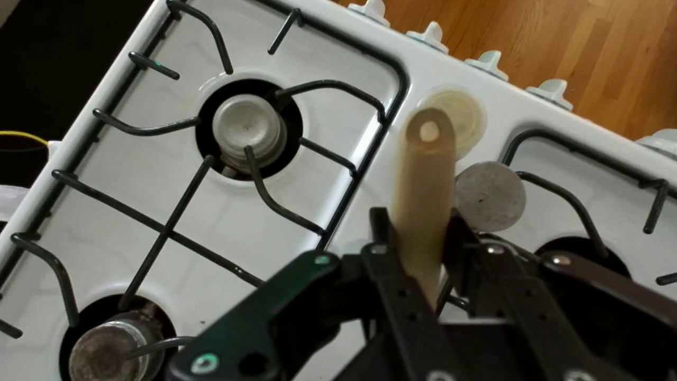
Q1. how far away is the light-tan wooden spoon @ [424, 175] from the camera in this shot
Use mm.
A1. About 141mm.

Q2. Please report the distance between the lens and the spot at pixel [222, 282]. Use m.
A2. About 0.340m.

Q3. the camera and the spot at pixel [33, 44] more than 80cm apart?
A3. Yes.

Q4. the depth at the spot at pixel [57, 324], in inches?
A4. About 13.1in.

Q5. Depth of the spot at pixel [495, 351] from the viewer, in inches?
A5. About 3.4in.

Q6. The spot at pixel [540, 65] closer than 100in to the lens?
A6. Yes.

